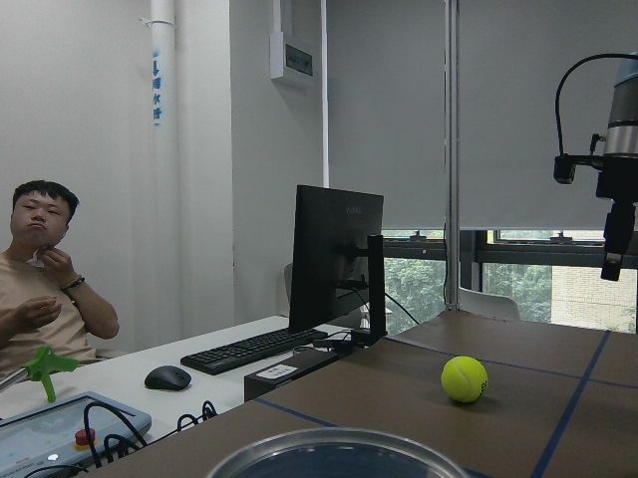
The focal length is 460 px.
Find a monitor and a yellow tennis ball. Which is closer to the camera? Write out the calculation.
Monitor: at (337, 251), depth ≈ 111.8 cm
Yellow tennis ball: at (464, 377), depth ≈ 68.0 cm
Comparison: 68.0 < 111.8
Closer to the camera: yellow tennis ball
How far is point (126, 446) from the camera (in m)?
0.62
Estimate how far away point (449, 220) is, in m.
1.31
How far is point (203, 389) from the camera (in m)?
1.02
